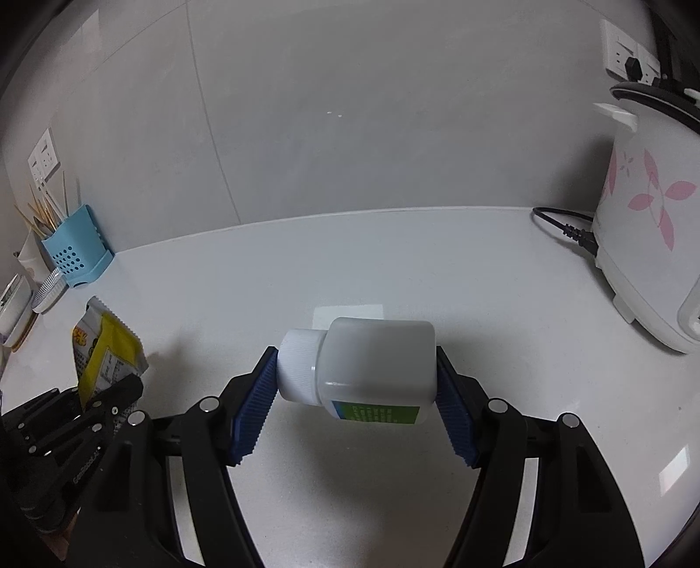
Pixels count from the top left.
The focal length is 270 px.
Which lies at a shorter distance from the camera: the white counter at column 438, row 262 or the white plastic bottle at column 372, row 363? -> white plastic bottle
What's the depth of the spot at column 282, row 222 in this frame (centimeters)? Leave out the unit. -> 34.0
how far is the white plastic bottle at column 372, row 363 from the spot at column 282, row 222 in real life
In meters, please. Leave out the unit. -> 0.284
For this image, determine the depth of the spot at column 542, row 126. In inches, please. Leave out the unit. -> 9.0
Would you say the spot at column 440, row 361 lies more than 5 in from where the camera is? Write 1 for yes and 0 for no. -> 0
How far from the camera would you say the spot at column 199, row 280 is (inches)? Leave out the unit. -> 10.8
